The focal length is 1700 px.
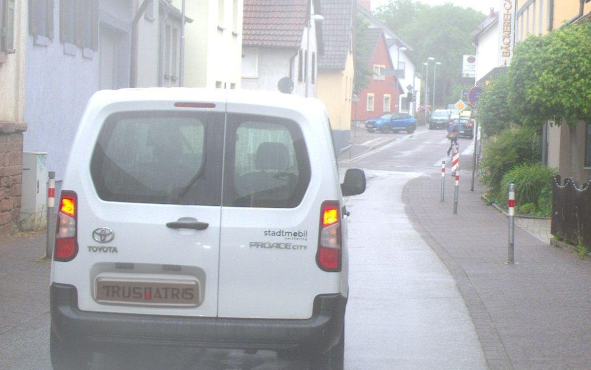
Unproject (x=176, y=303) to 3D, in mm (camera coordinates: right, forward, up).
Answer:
(-668, 9554, -660)

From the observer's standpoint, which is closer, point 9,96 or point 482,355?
point 482,355

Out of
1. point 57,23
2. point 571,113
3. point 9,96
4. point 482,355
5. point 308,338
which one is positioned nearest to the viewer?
point 308,338

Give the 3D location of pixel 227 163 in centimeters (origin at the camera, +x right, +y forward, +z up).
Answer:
(-39, 963, 12)

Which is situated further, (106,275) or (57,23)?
(57,23)

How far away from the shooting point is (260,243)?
9557mm

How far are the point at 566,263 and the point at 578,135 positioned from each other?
15.6 metres

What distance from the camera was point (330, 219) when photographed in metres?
9.63

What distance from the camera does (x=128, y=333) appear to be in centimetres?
951

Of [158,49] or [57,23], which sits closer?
[57,23]

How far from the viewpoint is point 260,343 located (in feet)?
31.0

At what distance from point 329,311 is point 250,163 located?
3.10ft

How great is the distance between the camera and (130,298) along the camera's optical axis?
9561 millimetres

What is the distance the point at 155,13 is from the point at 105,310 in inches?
1077

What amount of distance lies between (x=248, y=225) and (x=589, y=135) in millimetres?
25466

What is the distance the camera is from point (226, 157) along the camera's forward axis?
9613 mm

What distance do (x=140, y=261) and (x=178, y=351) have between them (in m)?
0.54

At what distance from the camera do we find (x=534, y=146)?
39406 millimetres

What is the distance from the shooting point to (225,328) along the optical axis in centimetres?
955

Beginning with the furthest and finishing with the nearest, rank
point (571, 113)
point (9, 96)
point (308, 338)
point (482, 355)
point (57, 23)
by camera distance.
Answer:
point (571, 113)
point (57, 23)
point (9, 96)
point (482, 355)
point (308, 338)

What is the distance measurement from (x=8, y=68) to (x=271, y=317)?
11240 millimetres

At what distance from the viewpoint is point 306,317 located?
960 cm

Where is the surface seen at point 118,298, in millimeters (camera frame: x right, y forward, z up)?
(-998, 9561, -632)
